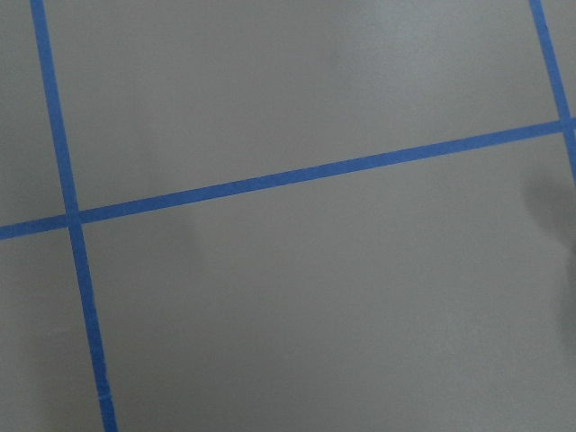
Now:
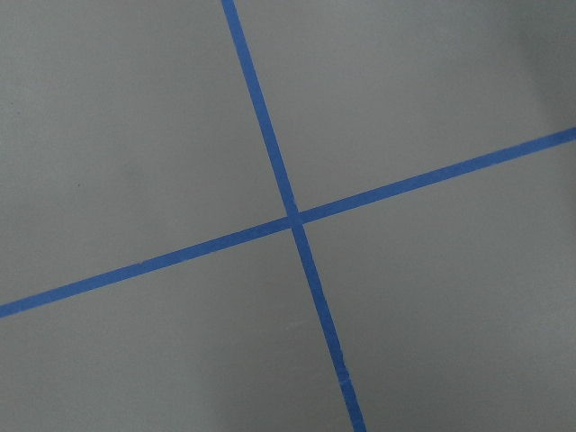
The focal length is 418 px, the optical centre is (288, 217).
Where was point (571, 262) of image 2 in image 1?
[354, 294]
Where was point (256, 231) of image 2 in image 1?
[29, 227]
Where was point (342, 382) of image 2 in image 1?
[101, 397]
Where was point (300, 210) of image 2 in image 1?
[80, 209]
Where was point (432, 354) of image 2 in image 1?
[200, 375]
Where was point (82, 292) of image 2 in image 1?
out of view
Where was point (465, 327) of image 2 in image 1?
[238, 350]
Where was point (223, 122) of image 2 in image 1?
[11, 108]
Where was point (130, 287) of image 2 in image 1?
out of view
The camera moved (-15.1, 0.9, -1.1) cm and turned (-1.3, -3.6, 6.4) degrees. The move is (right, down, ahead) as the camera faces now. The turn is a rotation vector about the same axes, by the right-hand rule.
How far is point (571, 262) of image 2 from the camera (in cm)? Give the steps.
Same point in image 1: (354, 294)
Lens distortion: small
Corrected for the turn = (354, 294) rotated by (1.3, 3.6, -6.4) degrees = (389, 276)
Shift in x = 389 - 571 = -182 px
Pixels from centre = 389 - 288 = 101 px
Depth = (focal length * move right - pixels from centre * move ahead) / shift = (418 * (-15.1) - 101 * (-1.1)) / (-182) = (-6311.8 - (-111.1)) / (-182) = -6200.7 / (-182) = 34.1 cm
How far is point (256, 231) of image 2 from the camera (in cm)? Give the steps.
Same point in image 1: (29, 227)
Lens distortion: small
Corrected for the turn = (29, 227) rotated by (1.3, 3.6, -6.4) degrees = (66, 244)
Shift in x = 66 - 256 = -190 px
Pixels from centre = 66 - 288 = -222 px
Depth = (focal length * move right - pixels from centre * move ahead) / shift = (418 * (-15.1) - (-222) * (-1.1)) / (-190) = (-6311.8 - 244.2) / (-190) = -6556 / (-190) = 34.5 cm
